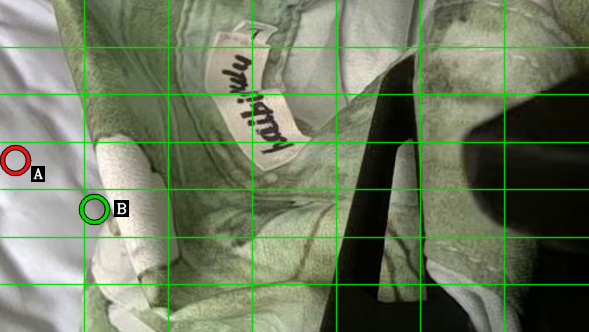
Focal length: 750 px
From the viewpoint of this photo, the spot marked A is 477mm away.
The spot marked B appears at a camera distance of 476mm.
